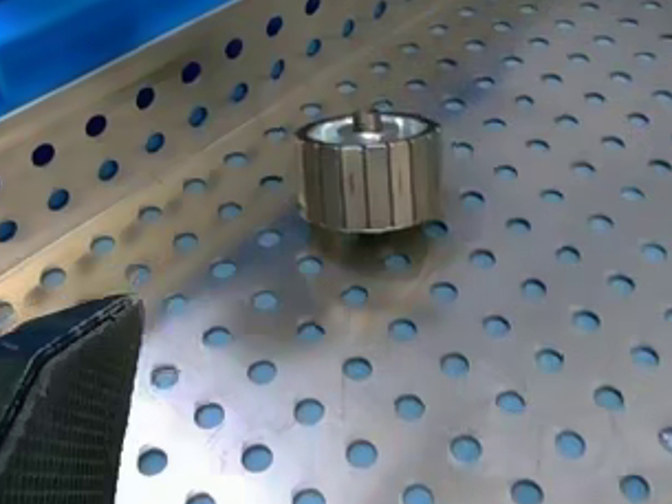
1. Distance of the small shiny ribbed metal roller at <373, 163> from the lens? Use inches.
7.8
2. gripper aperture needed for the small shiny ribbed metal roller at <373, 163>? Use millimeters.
32
